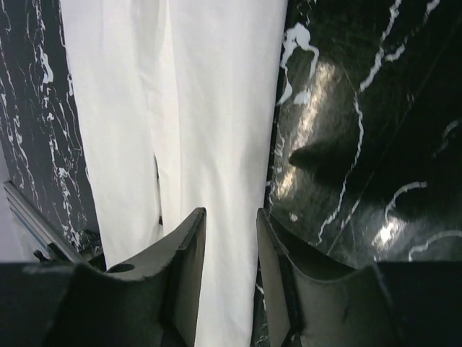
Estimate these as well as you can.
(1) The white cloth seen at column 175, row 76 is on the left or the right of the end effector?
Solution: Left
(2) How far past the fingertips, in the pointing direction, is the white cloth seen at column 175, row 76?
Solution: 9.9 cm
